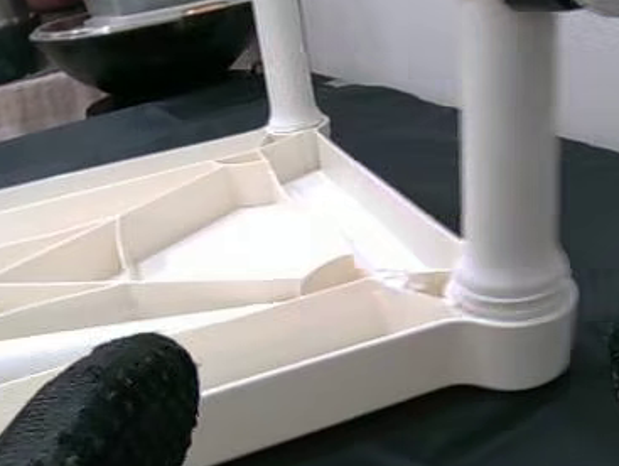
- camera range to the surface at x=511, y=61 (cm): 24.6
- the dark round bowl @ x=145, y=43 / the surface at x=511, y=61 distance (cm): 77.4
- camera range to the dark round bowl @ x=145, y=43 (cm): 94.0
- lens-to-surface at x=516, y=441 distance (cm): 27.3
